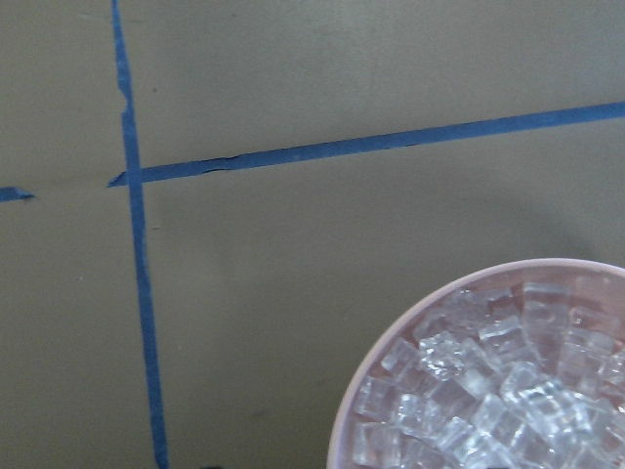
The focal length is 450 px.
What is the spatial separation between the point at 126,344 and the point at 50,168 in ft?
0.442

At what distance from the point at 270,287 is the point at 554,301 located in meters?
0.173

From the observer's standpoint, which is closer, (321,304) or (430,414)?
(430,414)

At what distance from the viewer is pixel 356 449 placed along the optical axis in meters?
0.252

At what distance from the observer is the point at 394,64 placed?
0.306 metres

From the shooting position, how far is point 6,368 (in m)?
0.317

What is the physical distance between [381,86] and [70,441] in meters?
0.325

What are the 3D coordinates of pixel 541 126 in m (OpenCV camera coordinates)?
(0.152, -0.071, 0.300)

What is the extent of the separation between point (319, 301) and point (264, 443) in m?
0.103

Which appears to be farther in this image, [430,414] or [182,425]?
[182,425]

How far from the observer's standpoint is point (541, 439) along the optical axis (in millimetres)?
238

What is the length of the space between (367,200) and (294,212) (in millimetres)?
50

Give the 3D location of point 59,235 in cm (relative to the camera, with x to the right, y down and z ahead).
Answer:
(-17.8, 0.2, 31.6)

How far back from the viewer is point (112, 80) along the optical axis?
1.036 feet

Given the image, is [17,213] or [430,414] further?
[17,213]

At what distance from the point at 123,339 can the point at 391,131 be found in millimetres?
233

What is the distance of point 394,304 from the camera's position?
30.3cm

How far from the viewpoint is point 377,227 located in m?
0.305

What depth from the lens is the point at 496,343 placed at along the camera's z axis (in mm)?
246

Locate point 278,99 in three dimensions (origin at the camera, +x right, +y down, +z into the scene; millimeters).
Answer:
(-24, -92, 310)

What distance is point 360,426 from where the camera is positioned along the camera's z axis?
25.4cm
